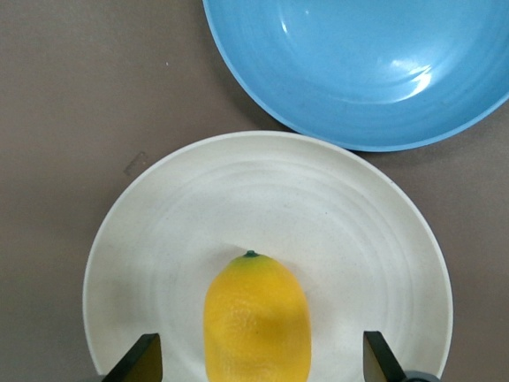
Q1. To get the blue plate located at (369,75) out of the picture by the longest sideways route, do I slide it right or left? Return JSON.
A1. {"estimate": "left"}

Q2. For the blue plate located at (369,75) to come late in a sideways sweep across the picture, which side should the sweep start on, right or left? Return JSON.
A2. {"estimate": "left"}

